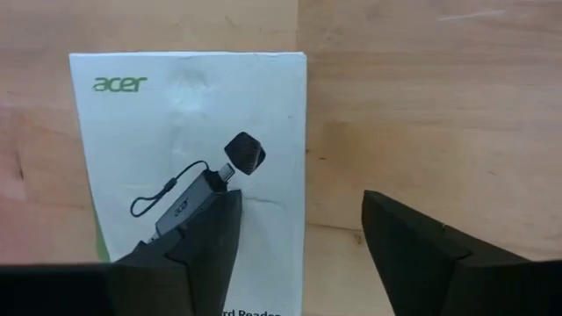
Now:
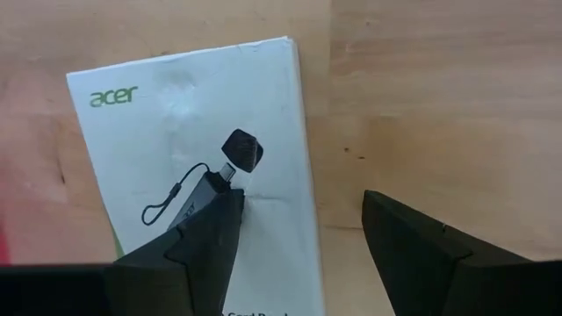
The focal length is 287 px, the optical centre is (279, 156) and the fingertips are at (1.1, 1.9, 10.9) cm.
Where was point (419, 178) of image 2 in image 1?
[374, 179]
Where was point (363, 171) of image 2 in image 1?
[324, 171]
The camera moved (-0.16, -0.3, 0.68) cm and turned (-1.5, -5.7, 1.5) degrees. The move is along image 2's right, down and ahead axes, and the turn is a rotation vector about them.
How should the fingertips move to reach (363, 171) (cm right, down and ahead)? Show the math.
In image 1: (324, 171)
Lens distortion: small
Corrected for the turn = (324, 171) rotated by (1.5, 5.7, -1.5) degrees = (354, 162)
Disparity in x = 354 - 363 = -9 px, too small to triangulate
Estimated depth ≈ 10.2 cm
Right of the camera = (x - centre x) × depth / focal length = (363 - 279) × 10.2 / 287 = 3.0 cm
Down from the camera = (y - centre y) × depth / focal length = (171 - 156) × 10.2 / 287 = 0.5 cm
From the fingertips = (right, down, depth) - fingertips = (3.0, 0.5, 10.2) - (1.1, 1.9, 10.9) = (1.9, -1.4, -0.7) cm
Would the fingertips close on that exact spot? maybe
